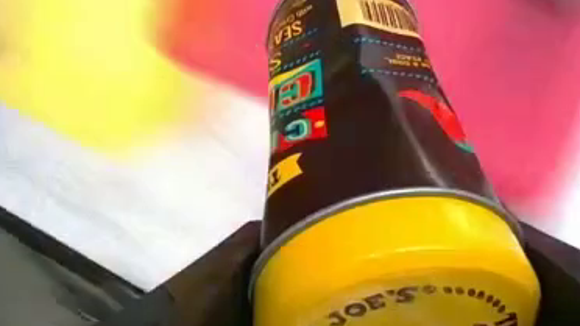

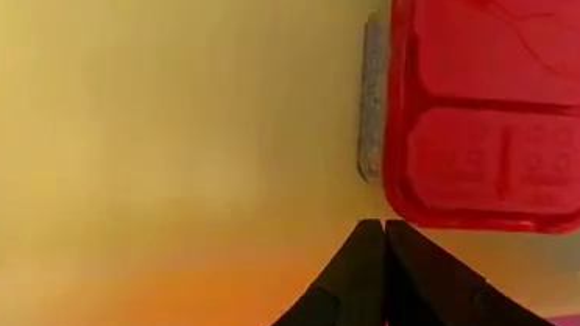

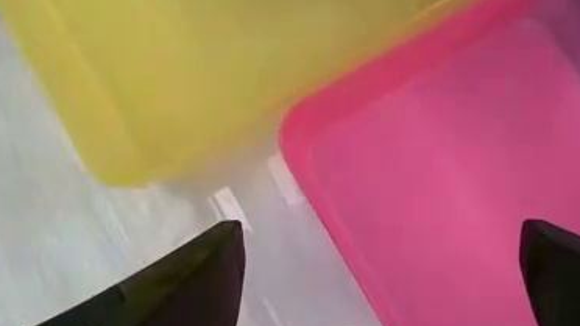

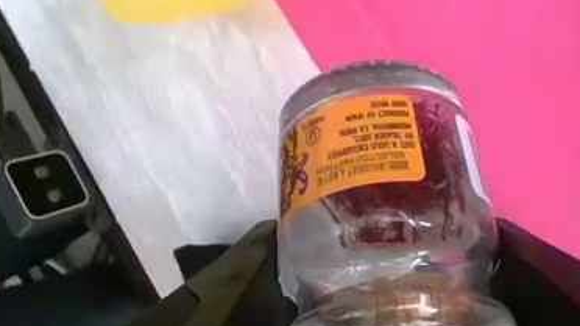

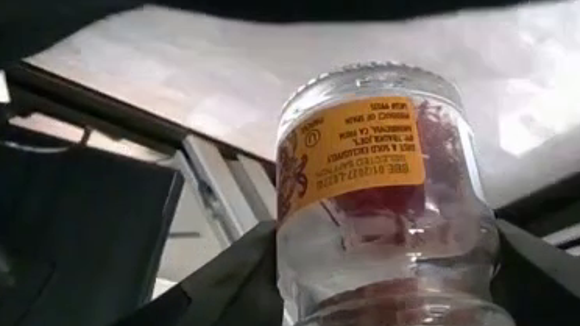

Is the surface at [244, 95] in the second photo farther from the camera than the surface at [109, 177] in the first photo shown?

no

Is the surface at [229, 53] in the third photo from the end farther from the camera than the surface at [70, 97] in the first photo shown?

no

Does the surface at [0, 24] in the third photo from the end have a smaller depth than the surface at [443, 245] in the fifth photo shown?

no

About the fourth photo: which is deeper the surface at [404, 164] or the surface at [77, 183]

surface at [77, 183]

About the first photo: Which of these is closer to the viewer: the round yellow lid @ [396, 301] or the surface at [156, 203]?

round yellow lid @ [396, 301]

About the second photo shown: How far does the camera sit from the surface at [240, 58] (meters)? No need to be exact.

0.18

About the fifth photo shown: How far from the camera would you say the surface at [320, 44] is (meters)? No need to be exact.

0.12

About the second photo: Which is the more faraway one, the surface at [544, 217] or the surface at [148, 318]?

surface at [148, 318]

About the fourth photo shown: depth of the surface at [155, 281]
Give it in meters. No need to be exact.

0.36

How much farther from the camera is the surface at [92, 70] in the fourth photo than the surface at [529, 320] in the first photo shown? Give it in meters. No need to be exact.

0.27

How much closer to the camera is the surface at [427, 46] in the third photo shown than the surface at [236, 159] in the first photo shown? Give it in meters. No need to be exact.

0.15

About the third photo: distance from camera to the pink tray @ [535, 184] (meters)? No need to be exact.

0.28

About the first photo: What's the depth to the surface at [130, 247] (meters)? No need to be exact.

0.46

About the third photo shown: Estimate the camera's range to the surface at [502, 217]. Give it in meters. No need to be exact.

0.28

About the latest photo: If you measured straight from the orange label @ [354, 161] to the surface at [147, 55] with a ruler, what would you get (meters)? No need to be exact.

0.08

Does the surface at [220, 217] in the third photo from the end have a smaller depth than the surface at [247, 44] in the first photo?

yes

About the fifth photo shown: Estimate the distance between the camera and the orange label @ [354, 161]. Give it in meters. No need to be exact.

0.09

